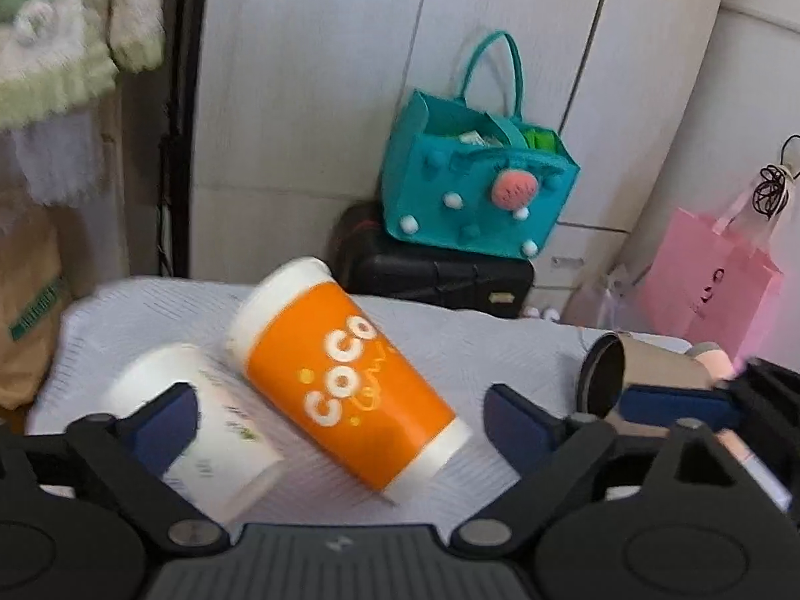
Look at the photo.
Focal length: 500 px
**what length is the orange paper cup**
0.138 meters

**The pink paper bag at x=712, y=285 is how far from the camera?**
0.769 meters

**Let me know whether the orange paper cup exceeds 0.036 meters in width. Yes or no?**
yes

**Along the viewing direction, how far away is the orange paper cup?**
0.260 meters

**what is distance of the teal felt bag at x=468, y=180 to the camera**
0.717 meters

